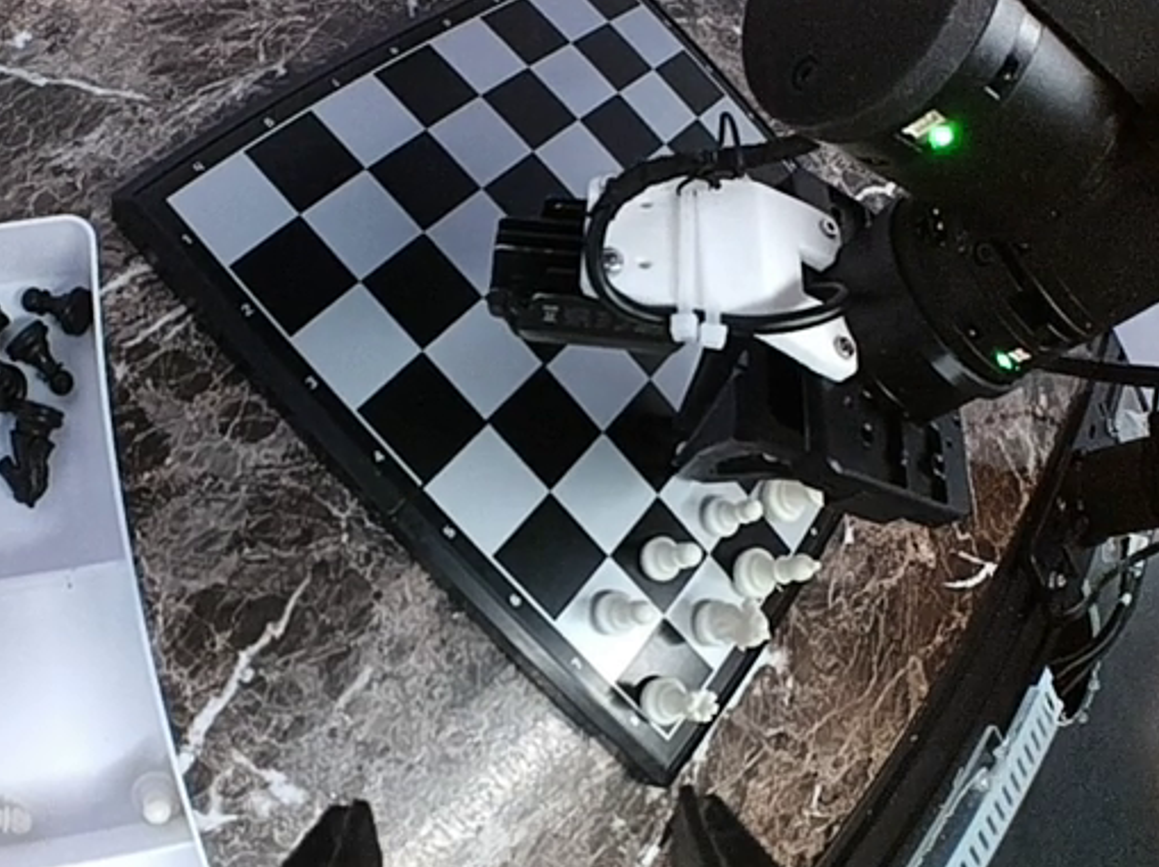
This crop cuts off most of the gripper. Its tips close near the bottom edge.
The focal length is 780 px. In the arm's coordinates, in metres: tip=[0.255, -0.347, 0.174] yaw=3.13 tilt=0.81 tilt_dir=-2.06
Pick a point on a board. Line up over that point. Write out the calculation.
Board: at (322, 226)
Spot straight below the gripper: (307, 720)
Error right in the image ≈ -0.006 m
Error up in the image ≈ 0.162 m
Image right, in the arm's axes = (cos(yaw), sin(yaw)) = (cos(3.13), sin(3.13)) = (-1.000, 0.012)
Image up, in the arm's axes = (-sin(yaw), cos(yaw)) = (-0.012, -1.000)
Move = error right * image right + error up * image up = -0.006 * (-1.000, 0.012) + 0.162 * (-0.012, -1.000) = (0.004, -0.162) m
Target = tip + move = (0.255, -0.347) + (0.004, -0.162) = (0.259, -0.509) m
Length of the move = sqrt(0.004^2 + (-0.162)^2) = 0.162 m
Lined up to begin with (within 0.02 m)? 0.162 >= 0.02, so no
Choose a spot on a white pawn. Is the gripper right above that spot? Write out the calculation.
White pawn: at (666, 560)
Spot straight below the gripper: (307, 720)
Error right in the image ≈ 0.121 m
Error up in the image ≈ 0.053 m
Image right, in the arm's axes = (cos(yaw), sin(yaw)) = (cos(3.13), sin(3.13)) = (-1.000, 0.012)
Image up, in the arm's axes = (-sin(yaw), cos(yaw)) = (-0.012, -1.000)
Move = error right * image right + error up * image up = 0.121 * (-1.000, 0.012) + 0.053 * (-0.012, -1.000) = (-0.122, -0.052) m
Target = tip + move = (0.255, -0.347) + (-0.122, -0.052) = (0.133, -0.399) m
Length of the move = sqrt((-0.122)^2 + (-0.052)^2) = 0.133 m
Lined up (within 0.02 m)? 0.133 >= 0.02, so no
